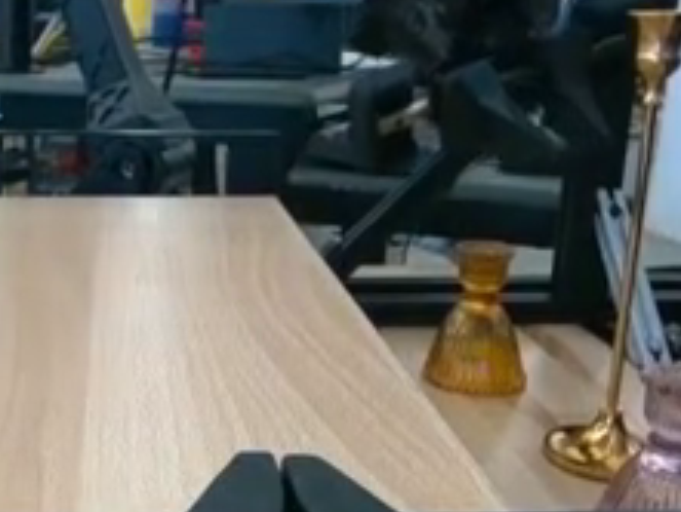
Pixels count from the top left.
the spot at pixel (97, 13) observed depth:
69 cm
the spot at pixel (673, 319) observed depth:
76 cm
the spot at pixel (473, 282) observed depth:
65 cm
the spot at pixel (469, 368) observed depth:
63 cm
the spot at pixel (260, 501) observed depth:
9 cm
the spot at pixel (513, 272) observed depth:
78 cm
